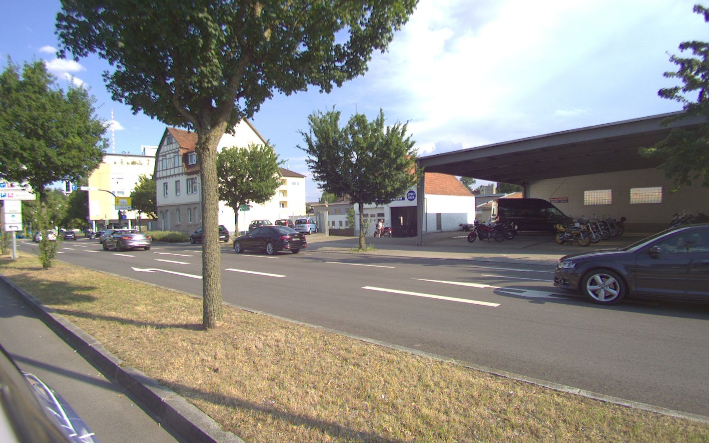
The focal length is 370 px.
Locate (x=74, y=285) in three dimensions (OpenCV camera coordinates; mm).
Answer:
(-6455, 1491, 8673)

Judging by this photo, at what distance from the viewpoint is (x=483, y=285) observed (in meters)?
8.53

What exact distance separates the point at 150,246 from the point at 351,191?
13.3m

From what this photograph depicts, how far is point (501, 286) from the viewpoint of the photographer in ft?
27.6

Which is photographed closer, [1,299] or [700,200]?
[1,299]

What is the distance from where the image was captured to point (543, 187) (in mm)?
34810

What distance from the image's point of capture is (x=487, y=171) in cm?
2607

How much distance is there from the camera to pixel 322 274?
11.1 m

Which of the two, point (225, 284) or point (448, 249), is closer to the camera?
point (225, 284)

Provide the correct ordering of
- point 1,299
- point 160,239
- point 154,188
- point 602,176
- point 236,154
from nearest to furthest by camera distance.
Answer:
point 1,299, point 236,154, point 602,176, point 160,239, point 154,188

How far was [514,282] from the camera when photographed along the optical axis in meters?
9.01

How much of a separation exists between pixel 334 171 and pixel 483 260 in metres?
9.08

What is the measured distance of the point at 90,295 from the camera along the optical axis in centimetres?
732

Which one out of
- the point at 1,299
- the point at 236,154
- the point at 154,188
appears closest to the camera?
the point at 1,299

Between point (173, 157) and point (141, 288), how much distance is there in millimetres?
35590

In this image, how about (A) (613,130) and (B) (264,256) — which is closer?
(A) (613,130)

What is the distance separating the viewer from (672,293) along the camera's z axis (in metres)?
5.78

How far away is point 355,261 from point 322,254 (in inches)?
175

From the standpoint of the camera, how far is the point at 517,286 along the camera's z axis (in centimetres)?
826

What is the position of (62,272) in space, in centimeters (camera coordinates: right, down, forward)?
(-894, 159, 1150)

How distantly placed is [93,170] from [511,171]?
77.0ft

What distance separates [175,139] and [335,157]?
2784 cm

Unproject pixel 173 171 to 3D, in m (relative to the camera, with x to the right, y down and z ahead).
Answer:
(-19.09, -5.20, 39.94)
